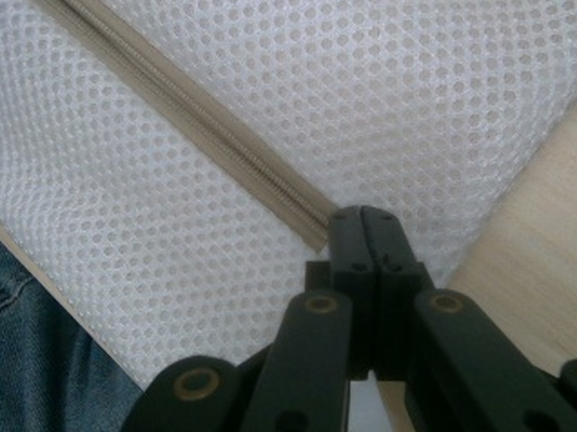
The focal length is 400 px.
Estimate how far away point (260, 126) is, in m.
0.116
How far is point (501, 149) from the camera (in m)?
0.097
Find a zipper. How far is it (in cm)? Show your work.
Position in the image: (193, 113)
Edge pixels: (175, 124), (203, 91)
Size in the image = √((203 − 175)² + (124 − 91)²) = 43 px
Actual size ≈ 1.3 cm
Depth = focal length × actual size / size in the image = 400 × 1.3 / 43 = 12.1 cm
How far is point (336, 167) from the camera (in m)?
0.113
